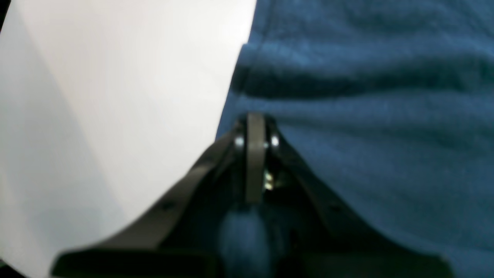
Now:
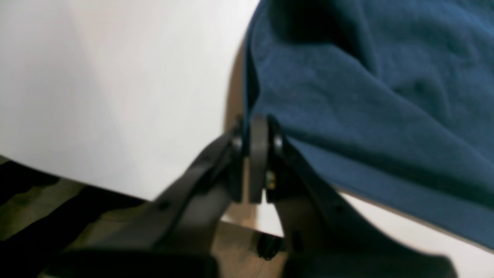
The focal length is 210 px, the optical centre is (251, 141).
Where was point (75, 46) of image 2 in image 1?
[116, 216]
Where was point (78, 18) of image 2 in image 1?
[117, 196]
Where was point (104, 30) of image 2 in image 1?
[135, 202]
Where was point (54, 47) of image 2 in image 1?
[103, 219]
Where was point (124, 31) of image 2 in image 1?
[149, 200]
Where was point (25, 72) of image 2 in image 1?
[86, 239]
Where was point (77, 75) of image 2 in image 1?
hidden
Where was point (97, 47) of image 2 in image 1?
[132, 215]
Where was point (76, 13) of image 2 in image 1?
[115, 193]
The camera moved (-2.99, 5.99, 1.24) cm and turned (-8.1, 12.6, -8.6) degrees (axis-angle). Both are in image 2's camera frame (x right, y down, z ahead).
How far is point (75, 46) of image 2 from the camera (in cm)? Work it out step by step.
Same point in image 1: (116, 216)
Lens distortion: small
Corrected for the turn = (116, 216) rotated by (8.1, -12.6, 8.6) degrees = (36, 167)
Disparity in y = 167 - 46 = 121 px
Pixels from centre = 167 - 141 = 26 px
Depth = (focal length * move down - pixels from centre * move ahead) / disparity = (210 * 5.99 - 26 * 1.24) / 121 = (1257.9 - 32.24) / 121 = 1225.66 / 121 = 10.1 cm
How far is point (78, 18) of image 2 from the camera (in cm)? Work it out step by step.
Same point in image 1: (117, 196)
Lens distortion: small
Corrected for the turn = (117, 196) rotated by (8.1, -12.6, 8.6) degrees = (38, 145)
Disparity in y = 145 - 18 = 127 px
Pixels from centre = 145 - 141 = 4 px
Depth = (focal length * move down - pixels from centre * move ahead) / disparity = (210 * 5.99 - 4 * 1.24) / 127 = (1257.9 - 4.96) / 127 = 1252.94 / 127 = 9.9 cm
